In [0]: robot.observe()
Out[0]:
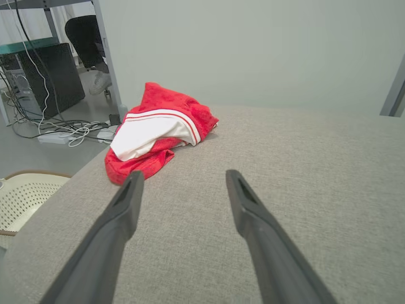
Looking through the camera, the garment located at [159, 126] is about 0.300 metres away.
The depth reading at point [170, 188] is 0.252 metres.
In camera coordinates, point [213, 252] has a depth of 0.186 metres.
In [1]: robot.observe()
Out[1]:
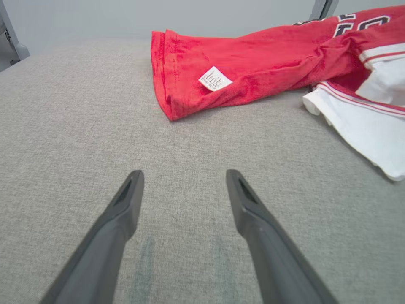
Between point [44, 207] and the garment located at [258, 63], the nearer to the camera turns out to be point [44, 207].
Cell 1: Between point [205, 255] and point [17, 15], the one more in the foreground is point [205, 255].
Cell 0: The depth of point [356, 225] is 0.197 metres.
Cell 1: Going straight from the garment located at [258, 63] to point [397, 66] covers 0.154 metres.
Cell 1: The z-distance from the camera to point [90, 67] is 0.283 metres.
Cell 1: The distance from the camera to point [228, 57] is 0.260 metres.
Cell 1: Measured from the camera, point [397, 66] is 0.237 metres away.
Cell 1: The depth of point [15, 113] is 0.201 metres.
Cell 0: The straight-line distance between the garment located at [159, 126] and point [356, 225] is 0.257 metres.
